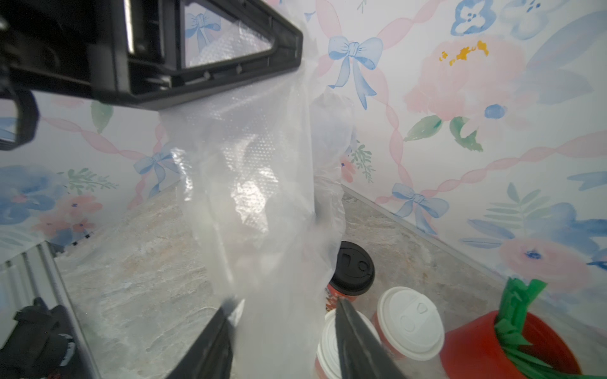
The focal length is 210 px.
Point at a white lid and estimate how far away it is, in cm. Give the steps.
Pixel: (409, 321)
Edge pixels: (385, 336), (437, 309)
Size in pixels = sqrt((437 - 385)**2 + (336 - 309)**2) = 59 px
Actual size ~ 8.7 cm
Depth = focal length * actual size / size in pixels = 210 * 8.7 / 59 = 31.0 cm
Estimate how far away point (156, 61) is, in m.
0.091
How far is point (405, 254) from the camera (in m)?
0.580
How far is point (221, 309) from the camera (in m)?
0.084
